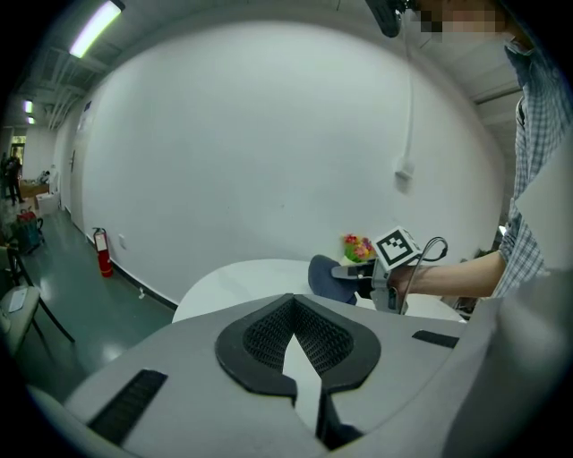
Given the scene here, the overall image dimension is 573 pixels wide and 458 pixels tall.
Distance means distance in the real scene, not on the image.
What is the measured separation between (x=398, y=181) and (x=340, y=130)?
0.382 m

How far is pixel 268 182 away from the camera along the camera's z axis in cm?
56.7

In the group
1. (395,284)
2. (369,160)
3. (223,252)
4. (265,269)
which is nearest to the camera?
(395,284)

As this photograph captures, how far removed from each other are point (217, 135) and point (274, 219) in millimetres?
487

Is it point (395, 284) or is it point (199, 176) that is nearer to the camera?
point (395, 284)

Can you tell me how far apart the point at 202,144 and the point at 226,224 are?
411mm

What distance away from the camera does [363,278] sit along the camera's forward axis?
0.250m

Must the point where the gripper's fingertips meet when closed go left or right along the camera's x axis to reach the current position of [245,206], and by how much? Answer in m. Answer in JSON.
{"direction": "left", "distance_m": 0.205}

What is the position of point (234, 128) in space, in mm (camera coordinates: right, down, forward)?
(-251, -458, 509)

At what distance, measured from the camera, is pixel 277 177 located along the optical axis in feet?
1.842

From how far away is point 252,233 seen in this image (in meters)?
0.620

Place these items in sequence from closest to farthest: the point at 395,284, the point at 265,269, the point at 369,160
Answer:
1. the point at 395,284
2. the point at 265,269
3. the point at 369,160

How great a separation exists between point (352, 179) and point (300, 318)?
613 mm

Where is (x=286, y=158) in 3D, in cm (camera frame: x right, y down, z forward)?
(-1.0, -30.0, 54.2)

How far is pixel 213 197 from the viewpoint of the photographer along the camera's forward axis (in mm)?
583

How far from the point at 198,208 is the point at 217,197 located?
0.409 feet

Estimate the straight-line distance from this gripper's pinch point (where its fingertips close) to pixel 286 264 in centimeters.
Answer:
45.4

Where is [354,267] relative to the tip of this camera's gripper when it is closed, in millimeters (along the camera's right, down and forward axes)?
(131, 28, 154)

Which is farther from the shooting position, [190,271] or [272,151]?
[190,271]

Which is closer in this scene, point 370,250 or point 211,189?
point 370,250

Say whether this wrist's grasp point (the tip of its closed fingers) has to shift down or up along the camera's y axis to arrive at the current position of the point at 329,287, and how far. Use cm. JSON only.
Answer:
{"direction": "down", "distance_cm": 9.5}

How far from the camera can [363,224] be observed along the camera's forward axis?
60.3 centimetres

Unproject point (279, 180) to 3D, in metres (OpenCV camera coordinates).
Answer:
(-0.041, -0.210, 0.564)

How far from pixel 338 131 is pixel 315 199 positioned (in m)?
0.332

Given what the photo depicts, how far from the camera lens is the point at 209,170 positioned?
55.4 centimetres

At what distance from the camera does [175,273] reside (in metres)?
0.693

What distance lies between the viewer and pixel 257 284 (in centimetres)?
38.7
